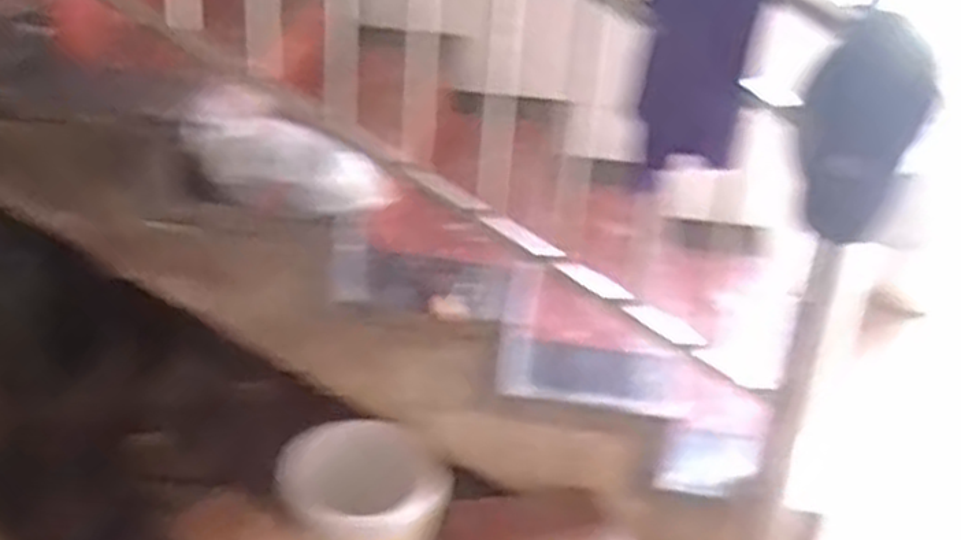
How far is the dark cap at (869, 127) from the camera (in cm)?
134.7
